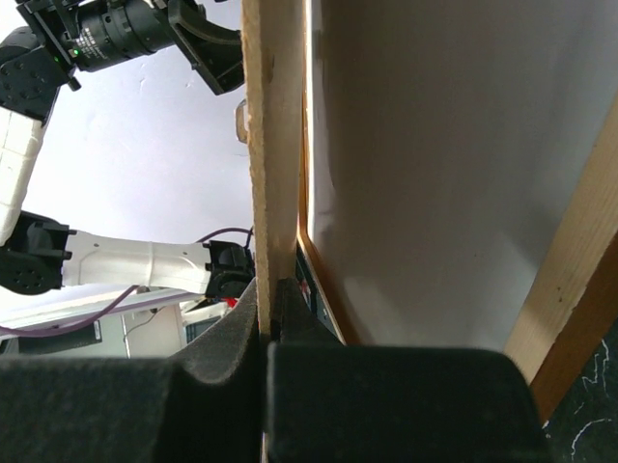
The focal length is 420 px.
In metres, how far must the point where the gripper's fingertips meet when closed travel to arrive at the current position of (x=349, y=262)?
0.230

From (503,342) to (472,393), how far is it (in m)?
0.163

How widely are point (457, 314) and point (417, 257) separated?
0.043 meters

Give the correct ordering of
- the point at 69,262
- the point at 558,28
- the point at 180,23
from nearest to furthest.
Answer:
the point at 558,28 < the point at 180,23 < the point at 69,262

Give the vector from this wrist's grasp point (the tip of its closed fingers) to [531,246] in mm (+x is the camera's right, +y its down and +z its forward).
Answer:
(92, -14, 2)

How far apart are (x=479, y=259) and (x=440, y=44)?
0.095 m

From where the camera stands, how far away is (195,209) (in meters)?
0.939

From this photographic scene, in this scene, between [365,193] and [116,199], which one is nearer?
[365,193]

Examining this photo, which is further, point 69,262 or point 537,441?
point 69,262

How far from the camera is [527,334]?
144mm

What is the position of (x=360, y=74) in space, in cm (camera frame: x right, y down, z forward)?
(3.3, -10.2, 27.3)

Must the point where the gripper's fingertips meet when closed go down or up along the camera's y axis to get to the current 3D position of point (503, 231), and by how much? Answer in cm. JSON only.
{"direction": "up", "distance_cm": 1.9}

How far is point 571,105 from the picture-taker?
12.7cm

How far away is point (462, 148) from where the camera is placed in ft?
0.594

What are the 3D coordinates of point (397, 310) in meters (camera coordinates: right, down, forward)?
(0.059, 0.053, 0.281)

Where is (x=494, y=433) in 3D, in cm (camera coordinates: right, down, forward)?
(1.3, 1.4, 3.0)

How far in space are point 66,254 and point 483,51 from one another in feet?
1.665

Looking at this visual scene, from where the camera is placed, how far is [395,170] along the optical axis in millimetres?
248

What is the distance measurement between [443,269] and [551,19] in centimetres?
12.0

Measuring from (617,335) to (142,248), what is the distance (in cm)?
54.9

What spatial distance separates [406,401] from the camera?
3.1 centimetres

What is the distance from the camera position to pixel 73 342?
115.6 cm

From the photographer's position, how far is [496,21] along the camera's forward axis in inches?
5.90

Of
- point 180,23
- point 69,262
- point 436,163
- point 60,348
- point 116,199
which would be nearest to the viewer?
point 436,163

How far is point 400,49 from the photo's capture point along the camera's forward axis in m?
0.218

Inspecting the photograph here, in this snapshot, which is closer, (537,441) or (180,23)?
(537,441)

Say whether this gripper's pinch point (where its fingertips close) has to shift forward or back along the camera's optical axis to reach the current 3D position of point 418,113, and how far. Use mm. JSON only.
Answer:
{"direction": "forward", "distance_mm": 63}
